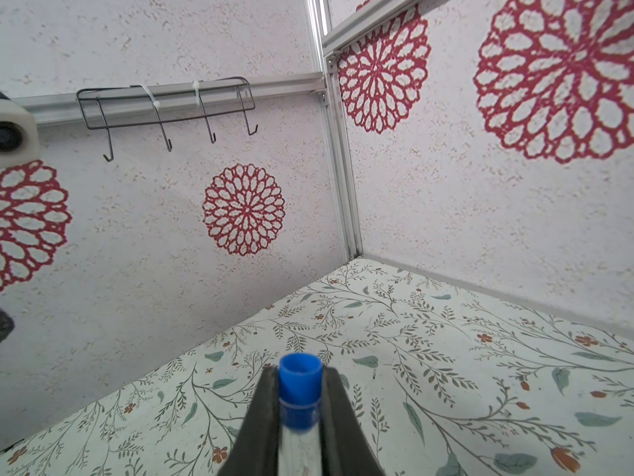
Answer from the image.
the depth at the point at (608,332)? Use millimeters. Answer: approximately 313 millimeters
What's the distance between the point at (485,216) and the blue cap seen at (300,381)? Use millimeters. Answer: approximately 435 millimeters
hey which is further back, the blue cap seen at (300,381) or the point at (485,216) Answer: the point at (485,216)
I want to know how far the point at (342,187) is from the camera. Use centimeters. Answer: approximately 62.8 centimeters
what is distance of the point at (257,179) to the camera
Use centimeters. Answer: approximately 52.5 centimeters
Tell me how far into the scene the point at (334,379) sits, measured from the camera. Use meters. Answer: approximately 0.085 meters
